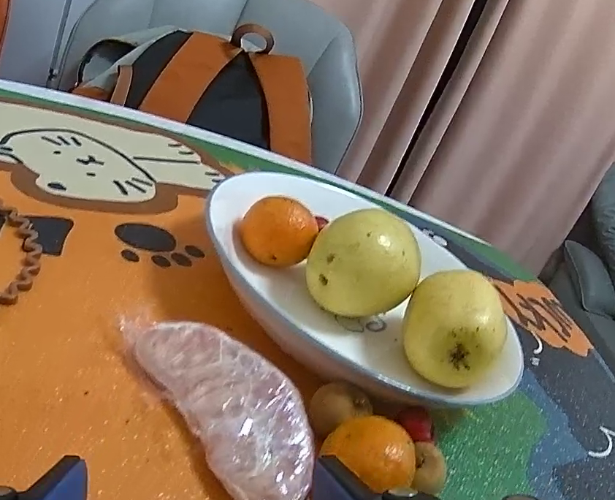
(1) What's the extra depth of point (611, 96) beyond point (201, 97)? Reply in plain English.
Solution: About 1018 mm further away.
(2) What's the extra depth of point (313, 69) beyond point (117, 212)? Reply in plain English.
Solution: About 533 mm further away.
(3) What's the extra depth of point (239, 118) beyond point (37, 250)? Reply in plain English.
Solution: About 491 mm further away.
(4) Give me the depth of point (292, 188). Reply in plain English.
Solution: It's about 368 mm away.
(5) Taking depth into account, what's the distance between point (117, 212) and point (37, 250)? Reply in plain English.
Solution: Roughly 77 mm in a straight line.
(6) What's the as-the-crow-flies distance from point (313, 69) to point (201, 97)? Reply in plain English.
Solution: I'd say 220 mm.
